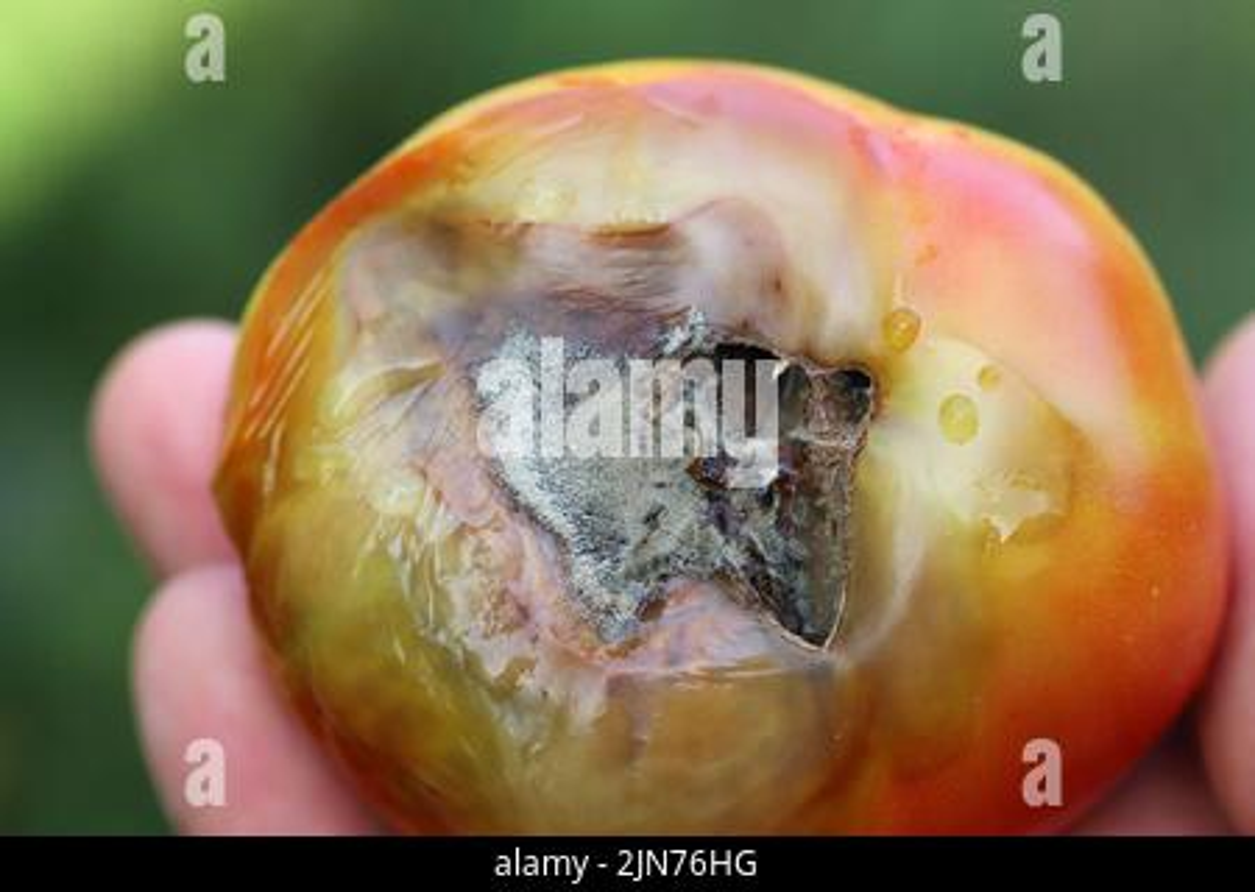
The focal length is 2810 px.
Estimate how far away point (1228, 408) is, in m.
0.238
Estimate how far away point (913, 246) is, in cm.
21.8
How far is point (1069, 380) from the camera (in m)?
0.217
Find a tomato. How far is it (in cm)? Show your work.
Location: (679, 581)
Opposite edges: (235, 430), (1214, 514)
Size in the image = √((1214 − 235)² + (514 − 430)²) = 983 px
True size ≈ 7.6 cm
Depth = focal length × true size ÷ size in the image = 2810 × 7.6 ÷ 983 = 21.7 cm
